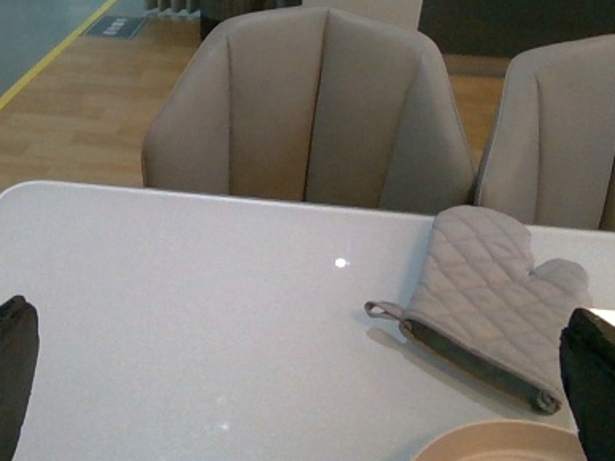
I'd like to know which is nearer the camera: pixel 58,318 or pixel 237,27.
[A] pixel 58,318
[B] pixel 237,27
[A]

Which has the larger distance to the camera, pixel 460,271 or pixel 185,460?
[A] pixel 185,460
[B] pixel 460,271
[B]

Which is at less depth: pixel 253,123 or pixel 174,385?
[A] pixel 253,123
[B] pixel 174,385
[B]

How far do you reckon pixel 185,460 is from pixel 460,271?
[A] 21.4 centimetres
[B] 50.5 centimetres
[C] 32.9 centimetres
[C]

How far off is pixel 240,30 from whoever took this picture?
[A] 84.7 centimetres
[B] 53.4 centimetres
[A]

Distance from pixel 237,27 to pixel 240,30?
0.6 centimetres

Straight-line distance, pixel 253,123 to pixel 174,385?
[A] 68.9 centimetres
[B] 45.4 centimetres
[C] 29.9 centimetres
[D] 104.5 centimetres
[B]

